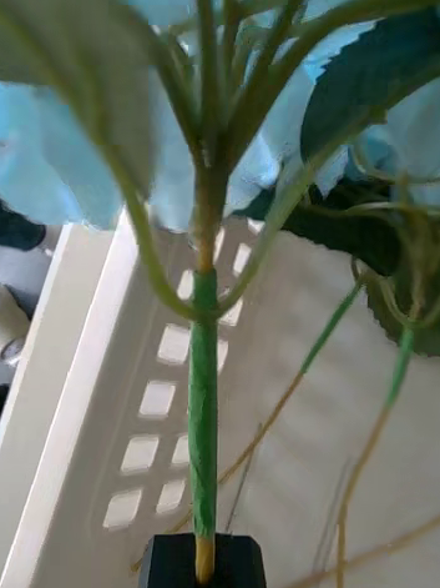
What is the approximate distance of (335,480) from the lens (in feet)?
0.79

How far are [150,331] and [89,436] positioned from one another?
0.05 metres

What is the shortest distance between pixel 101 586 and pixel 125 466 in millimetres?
54

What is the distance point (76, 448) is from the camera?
185mm

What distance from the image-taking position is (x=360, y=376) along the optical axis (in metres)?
0.25

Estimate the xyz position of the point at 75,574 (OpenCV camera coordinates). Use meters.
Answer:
(-0.059, 0.115, 0.195)

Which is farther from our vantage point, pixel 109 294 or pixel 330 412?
pixel 330 412

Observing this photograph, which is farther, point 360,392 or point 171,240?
point 360,392

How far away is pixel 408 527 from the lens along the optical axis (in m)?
0.22

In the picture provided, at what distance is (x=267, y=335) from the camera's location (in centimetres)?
26.7

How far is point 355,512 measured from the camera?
23.4cm

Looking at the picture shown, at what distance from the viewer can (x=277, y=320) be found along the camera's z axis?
0.27 meters

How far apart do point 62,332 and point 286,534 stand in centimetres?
19.7

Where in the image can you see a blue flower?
(71,117)

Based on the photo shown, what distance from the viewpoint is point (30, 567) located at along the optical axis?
0.591 feet

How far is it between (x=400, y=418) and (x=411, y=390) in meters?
0.01

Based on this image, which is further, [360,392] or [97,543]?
[360,392]

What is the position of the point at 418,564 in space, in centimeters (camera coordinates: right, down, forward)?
(9.0, 12.3, 21.9)
